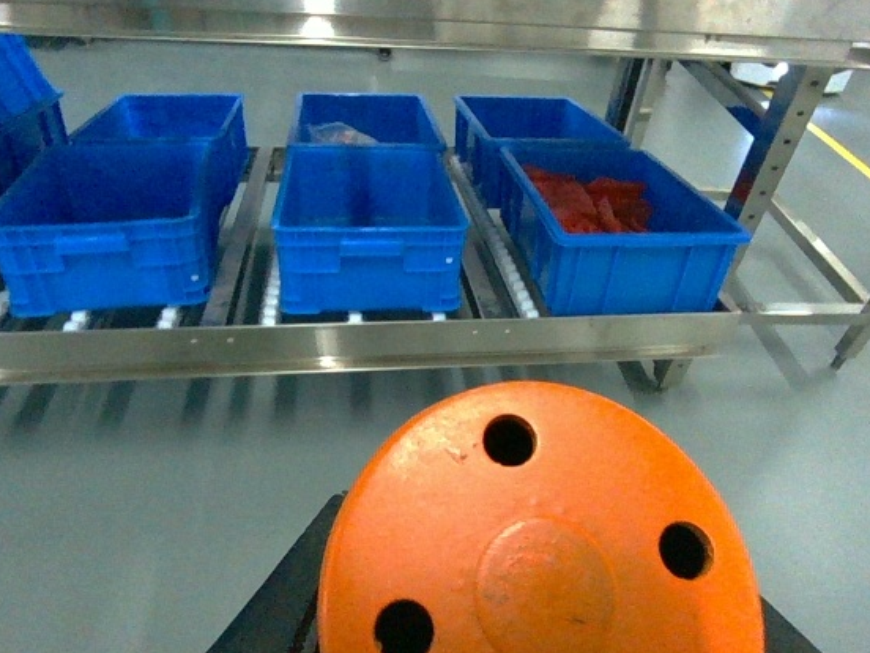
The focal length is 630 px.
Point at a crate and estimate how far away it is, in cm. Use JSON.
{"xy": [347, 251], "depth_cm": 102.8}
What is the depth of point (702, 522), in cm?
6.8
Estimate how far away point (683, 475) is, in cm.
7.0
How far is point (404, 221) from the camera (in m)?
1.446
